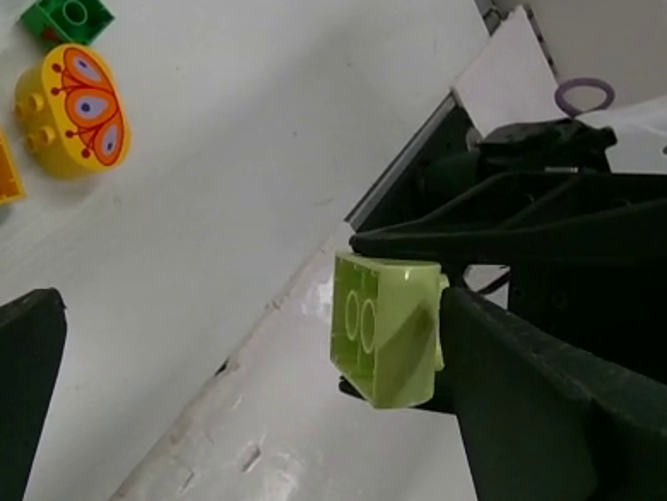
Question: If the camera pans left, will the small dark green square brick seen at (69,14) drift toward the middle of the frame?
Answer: yes

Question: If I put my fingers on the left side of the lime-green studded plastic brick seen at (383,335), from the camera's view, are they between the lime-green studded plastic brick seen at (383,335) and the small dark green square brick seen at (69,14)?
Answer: yes

